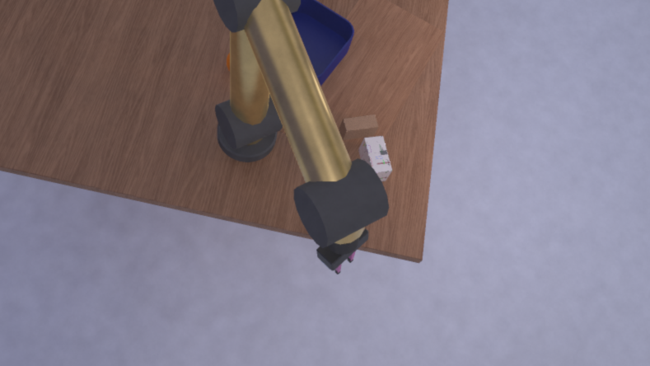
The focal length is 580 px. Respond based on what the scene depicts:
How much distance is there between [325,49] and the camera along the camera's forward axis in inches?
61.94

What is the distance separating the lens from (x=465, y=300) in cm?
217.0

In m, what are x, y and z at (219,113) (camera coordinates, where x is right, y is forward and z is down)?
(-0.240, 1.326, -0.158)

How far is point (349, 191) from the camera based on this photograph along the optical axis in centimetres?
92.5

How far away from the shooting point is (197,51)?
1.507 meters

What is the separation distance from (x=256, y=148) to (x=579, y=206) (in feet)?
5.254

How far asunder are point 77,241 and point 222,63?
36.51 inches

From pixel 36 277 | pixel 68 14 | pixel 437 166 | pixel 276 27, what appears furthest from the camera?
pixel 437 166

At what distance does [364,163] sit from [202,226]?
50.01 inches

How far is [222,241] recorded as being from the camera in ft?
6.885

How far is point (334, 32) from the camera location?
1601mm

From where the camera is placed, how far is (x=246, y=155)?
1378 millimetres

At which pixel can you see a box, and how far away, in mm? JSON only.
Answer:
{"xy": [358, 127], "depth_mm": 1442}

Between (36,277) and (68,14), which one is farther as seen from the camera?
(36,277)

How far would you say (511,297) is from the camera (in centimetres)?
220.6

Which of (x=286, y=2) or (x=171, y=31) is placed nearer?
(x=286, y=2)

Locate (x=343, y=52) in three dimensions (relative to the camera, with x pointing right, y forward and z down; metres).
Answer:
(0.047, 1.526, -0.342)

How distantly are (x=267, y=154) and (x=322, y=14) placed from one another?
0.438m
